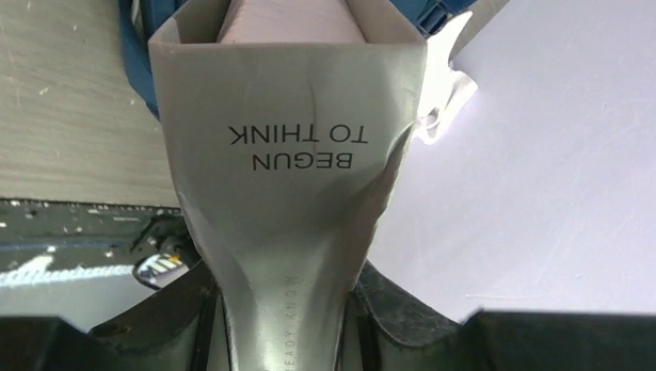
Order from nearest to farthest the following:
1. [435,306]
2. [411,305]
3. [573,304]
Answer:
[411,305] → [573,304] → [435,306]

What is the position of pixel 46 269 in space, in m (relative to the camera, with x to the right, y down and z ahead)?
(-0.317, 0.094, 0.492)

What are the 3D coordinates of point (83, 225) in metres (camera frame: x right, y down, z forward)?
(-0.266, 0.043, 0.480)

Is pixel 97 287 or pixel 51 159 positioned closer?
pixel 51 159

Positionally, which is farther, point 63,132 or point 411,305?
point 63,132

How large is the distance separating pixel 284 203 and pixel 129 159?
1.374 ft

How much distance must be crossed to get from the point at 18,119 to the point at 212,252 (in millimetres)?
335

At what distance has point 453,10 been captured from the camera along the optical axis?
0.516 metres

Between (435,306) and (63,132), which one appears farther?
(435,306)

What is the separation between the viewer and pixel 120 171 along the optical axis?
45.5 centimetres

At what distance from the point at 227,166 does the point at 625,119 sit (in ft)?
2.605

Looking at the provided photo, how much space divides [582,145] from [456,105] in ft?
0.665

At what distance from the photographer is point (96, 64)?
0.345m

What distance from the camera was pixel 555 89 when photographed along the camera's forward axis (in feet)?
2.491

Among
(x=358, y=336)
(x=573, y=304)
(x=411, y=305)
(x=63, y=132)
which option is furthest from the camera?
(x=573, y=304)

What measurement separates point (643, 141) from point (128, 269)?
2.503 ft

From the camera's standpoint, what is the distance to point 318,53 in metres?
0.069

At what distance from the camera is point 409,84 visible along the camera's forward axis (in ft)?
0.244

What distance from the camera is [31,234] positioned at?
43.6cm

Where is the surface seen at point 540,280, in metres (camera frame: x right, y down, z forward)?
(0.332, 0.150, 0.750)

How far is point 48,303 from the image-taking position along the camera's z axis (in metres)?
0.545

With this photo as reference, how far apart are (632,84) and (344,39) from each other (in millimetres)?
780

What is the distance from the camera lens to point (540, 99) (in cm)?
76.7
